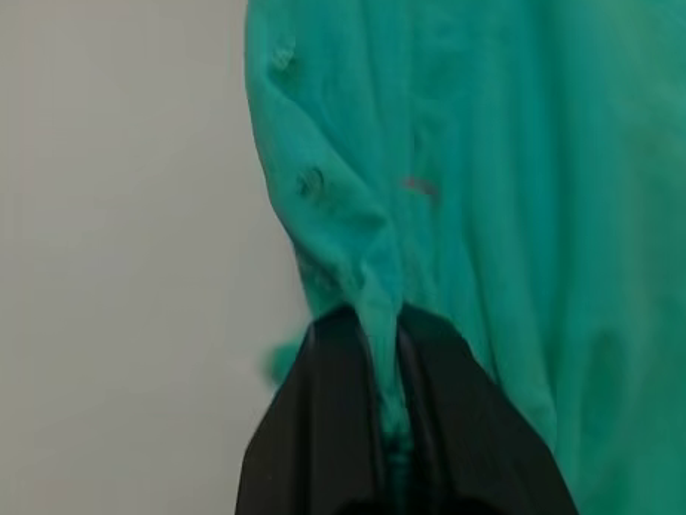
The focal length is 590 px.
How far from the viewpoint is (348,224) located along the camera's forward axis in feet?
0.304

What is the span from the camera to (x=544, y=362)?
10.3cm

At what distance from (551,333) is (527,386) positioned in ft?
0.055

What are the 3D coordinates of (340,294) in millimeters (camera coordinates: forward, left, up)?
(89, 0, -6)

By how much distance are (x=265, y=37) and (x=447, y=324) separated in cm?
5.9

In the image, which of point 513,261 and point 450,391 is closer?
point 450,391

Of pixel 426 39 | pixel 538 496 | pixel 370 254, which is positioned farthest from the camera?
pixel 426 39

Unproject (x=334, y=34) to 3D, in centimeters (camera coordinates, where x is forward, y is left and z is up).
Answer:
(10.7, 0.2, 4.0)

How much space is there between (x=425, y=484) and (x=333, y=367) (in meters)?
0.017

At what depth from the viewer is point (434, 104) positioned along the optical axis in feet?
0.391

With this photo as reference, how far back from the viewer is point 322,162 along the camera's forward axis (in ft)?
0.306

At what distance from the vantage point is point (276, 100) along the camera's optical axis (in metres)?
0.098

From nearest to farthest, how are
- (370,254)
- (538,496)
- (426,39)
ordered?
(538,496)
(370,254)
(426,39)

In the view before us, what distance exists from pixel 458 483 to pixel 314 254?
0.135ft

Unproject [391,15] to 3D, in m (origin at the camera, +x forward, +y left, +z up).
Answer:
(0.114, -0.009, 0.047)

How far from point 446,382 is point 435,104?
66 millimetres

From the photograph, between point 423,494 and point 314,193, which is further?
point 314,193

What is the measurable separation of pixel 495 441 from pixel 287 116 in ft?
0.195

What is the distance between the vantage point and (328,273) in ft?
0.300

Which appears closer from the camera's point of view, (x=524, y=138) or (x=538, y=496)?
(x=538, y=496)

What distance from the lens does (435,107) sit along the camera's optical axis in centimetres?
11.9

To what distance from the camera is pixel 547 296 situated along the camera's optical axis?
10.9 cm

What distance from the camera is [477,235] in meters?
0.112
